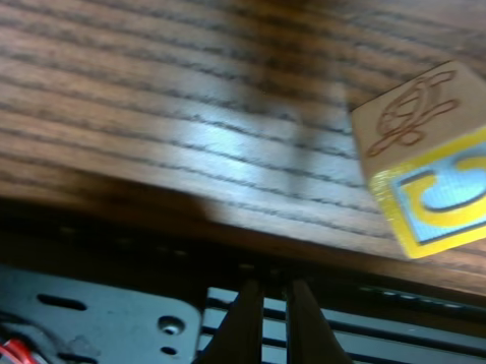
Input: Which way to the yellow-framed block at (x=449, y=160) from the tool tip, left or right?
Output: Right.
